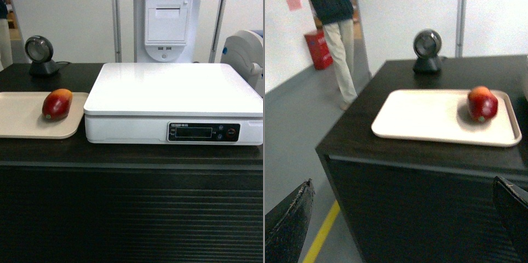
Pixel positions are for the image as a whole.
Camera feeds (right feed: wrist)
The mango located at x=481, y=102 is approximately 2.4in in width.
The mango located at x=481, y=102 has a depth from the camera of 17.6in.
